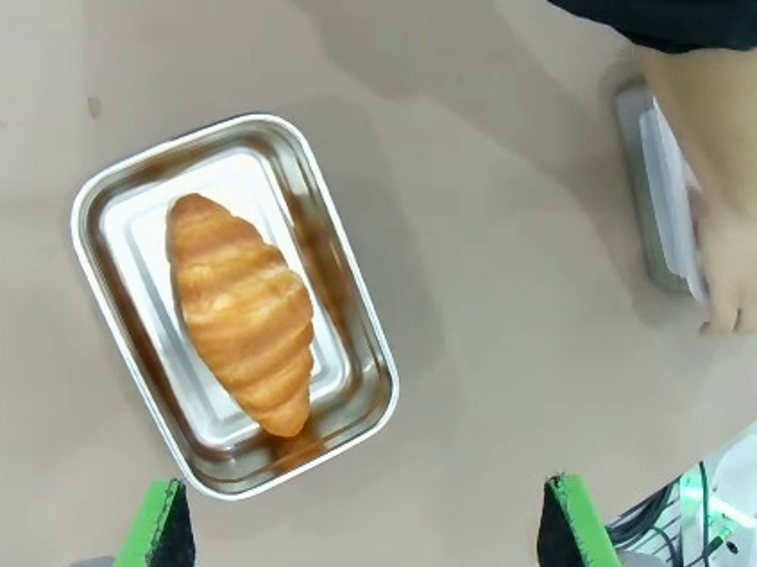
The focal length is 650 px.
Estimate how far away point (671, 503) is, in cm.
73.1
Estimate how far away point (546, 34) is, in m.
0.42
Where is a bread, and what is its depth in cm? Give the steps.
Location: (247, 310)
Opposite edges: (170, 216), (309, 393)
Size in the image = √((309 − 170)² + (393 − 216)²) = 225 px
Real size ≈ 12.5 cm
Depth = focal length × real size / size in the image = 650 × 12.5 / 225 = 36.1 cm
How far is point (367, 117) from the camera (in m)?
0.38
